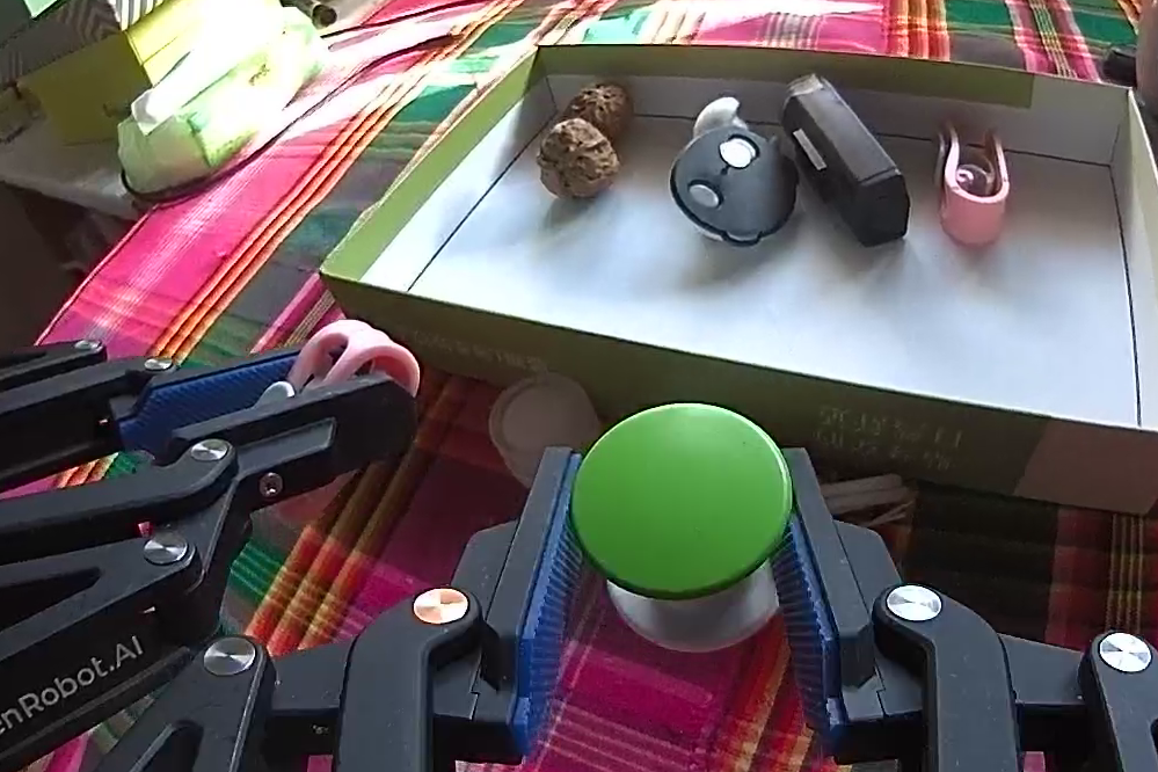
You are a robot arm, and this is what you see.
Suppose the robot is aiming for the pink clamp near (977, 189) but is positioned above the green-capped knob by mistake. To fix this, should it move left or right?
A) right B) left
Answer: A) right
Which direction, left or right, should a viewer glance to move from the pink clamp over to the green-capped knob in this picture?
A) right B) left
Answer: B) left
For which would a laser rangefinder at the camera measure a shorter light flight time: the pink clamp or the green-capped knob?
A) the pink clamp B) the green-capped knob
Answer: B) the green-capped knob
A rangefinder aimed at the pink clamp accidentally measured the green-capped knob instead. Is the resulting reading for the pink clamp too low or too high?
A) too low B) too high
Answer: A) too low
